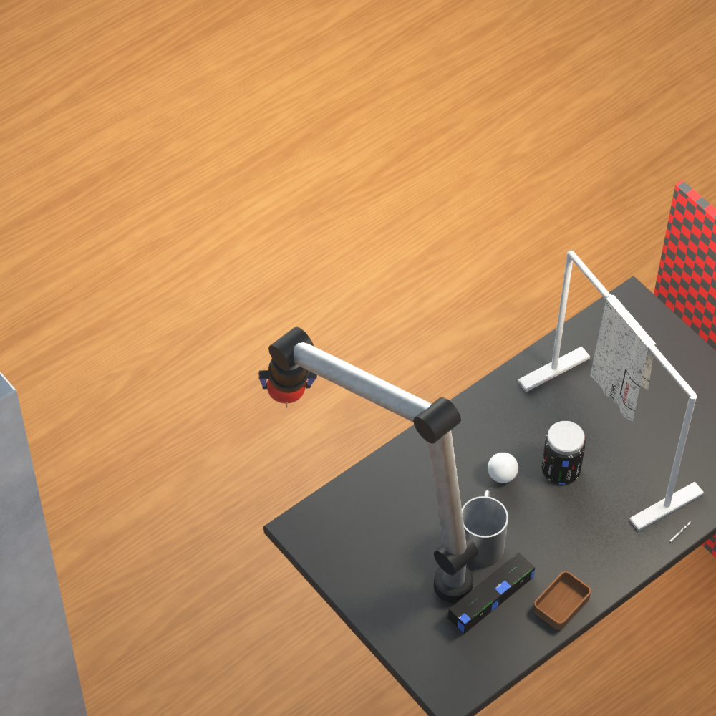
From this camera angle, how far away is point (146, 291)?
5.615 metres

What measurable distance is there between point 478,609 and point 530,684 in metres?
0.960

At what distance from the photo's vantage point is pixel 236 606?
508.2cm

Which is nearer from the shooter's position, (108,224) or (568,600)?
(568,600)

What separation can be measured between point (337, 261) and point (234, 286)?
281 mm

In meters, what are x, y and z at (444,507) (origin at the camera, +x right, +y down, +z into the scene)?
(0.158, 0.271, 3.901)

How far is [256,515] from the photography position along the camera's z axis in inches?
205.72

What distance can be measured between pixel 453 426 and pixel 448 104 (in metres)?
2.394

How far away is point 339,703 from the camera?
4.939 meters

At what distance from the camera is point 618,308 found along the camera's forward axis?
13.205ft

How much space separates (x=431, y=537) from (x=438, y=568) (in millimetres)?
96

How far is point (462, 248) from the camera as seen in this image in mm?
5705

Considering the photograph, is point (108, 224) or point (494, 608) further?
point (108, 224)

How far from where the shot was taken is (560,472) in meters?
4.232

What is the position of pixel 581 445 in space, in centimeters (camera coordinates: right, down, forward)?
(43.5, 17.0, 418.3)

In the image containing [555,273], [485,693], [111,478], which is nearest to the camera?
[485,693]

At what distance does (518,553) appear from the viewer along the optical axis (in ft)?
13.576

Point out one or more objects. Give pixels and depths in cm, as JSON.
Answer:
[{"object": "ball", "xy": [502, 467], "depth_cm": 422.9}, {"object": "tray", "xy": [562, 600], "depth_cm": 412.0}]
